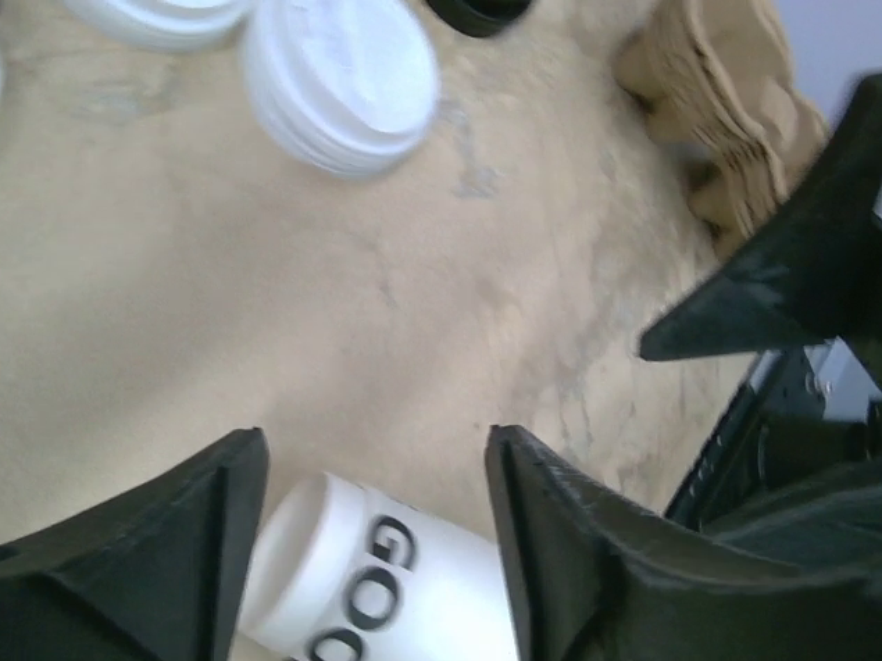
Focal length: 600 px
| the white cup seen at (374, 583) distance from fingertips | 2.7 inches |
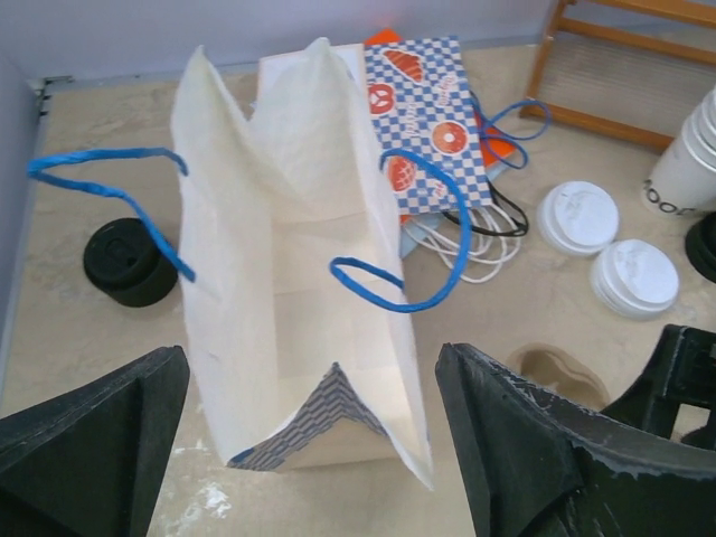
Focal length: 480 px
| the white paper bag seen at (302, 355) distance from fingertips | 14.3 inches |
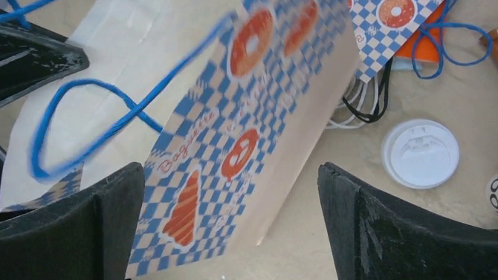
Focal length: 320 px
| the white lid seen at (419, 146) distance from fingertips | 13.6 inches |
